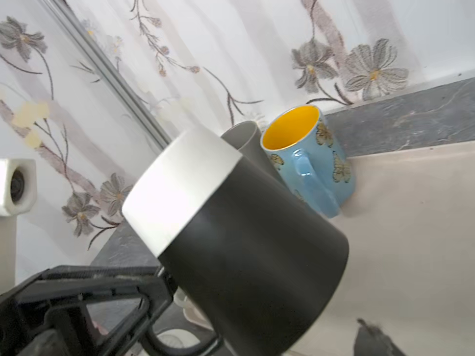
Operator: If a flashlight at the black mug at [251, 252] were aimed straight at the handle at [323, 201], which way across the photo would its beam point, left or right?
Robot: right
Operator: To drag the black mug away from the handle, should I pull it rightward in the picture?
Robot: no
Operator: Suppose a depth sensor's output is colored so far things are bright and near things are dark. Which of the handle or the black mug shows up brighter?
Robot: the handle
